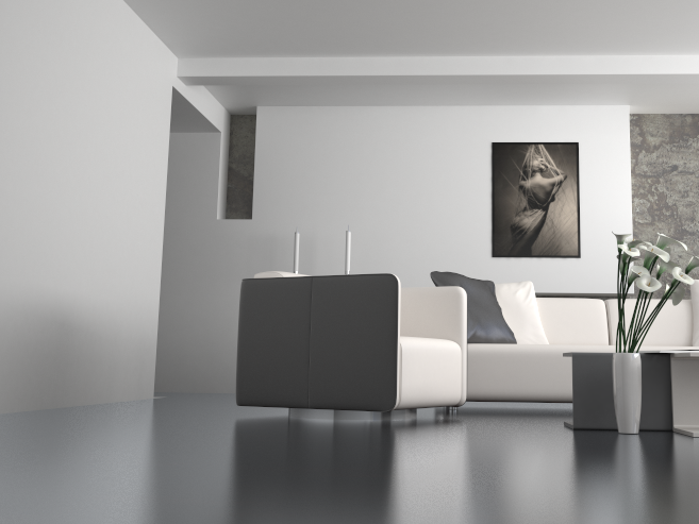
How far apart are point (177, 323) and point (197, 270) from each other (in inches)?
19.0

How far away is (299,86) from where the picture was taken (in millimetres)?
7666

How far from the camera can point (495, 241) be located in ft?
25.9

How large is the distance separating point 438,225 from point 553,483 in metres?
5.99

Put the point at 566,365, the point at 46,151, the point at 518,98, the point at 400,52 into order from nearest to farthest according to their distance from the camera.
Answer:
the point at 46,151
the point at 566,365
the point at 400,52
the point at 518,98

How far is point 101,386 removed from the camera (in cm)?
575

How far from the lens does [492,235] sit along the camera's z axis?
7.92m

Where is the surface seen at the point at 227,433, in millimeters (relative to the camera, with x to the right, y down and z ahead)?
(-438, 615, 3466)

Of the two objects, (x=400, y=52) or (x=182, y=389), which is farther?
(x=182, y=389)

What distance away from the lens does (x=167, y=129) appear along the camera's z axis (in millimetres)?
6847

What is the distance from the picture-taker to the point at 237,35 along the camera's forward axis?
650 centimetres

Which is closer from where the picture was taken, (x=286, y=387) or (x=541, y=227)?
(x=286, y=387)

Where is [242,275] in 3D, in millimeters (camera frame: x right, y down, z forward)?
(-918, 113, 8151)

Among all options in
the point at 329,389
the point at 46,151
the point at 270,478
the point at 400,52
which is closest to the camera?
the point at 270,478

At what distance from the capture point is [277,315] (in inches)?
178

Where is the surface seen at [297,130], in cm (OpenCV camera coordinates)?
(-46, -116, 824)

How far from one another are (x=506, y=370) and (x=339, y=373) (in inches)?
56.3

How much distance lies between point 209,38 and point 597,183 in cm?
347

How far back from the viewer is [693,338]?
582cm

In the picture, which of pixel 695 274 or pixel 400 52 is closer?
pixel 400 52

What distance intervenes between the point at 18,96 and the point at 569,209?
477 centimetres

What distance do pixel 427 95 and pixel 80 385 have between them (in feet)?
12.5

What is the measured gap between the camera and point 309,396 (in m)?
4.39
